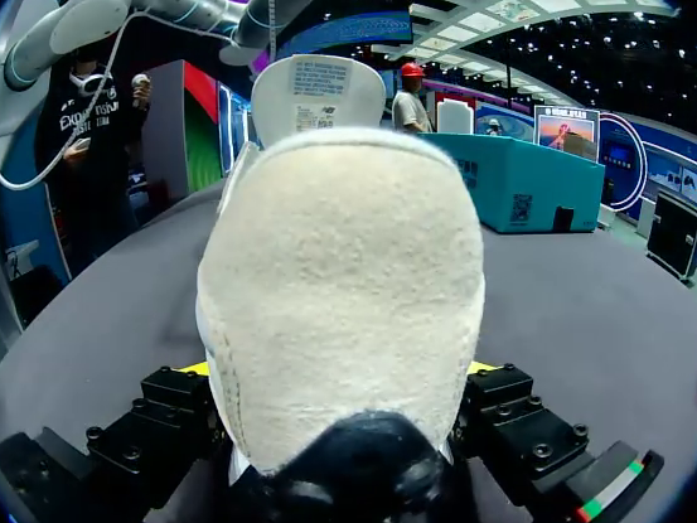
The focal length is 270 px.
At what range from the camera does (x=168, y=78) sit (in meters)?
3.047

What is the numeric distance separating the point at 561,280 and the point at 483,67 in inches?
360.06

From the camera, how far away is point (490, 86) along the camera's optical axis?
603.4 centimetres

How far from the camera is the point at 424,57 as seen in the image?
5975mm

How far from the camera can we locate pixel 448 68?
6.063m

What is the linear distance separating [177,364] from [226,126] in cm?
639.1

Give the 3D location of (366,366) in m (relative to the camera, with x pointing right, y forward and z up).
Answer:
(0.004, 0.050, -0.021)

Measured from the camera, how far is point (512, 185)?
314 mm

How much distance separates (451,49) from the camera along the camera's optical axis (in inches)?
222.33

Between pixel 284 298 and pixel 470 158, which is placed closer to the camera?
pixel 284 298

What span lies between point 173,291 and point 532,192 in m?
0.470

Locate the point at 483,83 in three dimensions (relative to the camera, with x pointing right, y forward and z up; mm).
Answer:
(4193, 6060, 5385)

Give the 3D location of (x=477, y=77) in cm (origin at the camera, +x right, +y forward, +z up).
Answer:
(400.7, 603.7, 558.3)

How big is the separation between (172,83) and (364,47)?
17.310 ft

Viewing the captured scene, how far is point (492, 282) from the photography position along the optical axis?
0.229m

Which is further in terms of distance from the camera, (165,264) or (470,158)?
(470,158)

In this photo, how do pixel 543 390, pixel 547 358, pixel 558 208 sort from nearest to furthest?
1. pixel 543 390
2. pixel 547 358
3. pixel 558 208

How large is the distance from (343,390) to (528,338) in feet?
0.572

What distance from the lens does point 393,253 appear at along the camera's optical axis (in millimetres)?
50

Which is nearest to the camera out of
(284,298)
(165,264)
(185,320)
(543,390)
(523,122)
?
(284,298)

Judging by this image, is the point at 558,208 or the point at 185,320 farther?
the point at 558,208

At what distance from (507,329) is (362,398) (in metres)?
0.168

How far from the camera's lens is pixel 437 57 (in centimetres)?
592.9
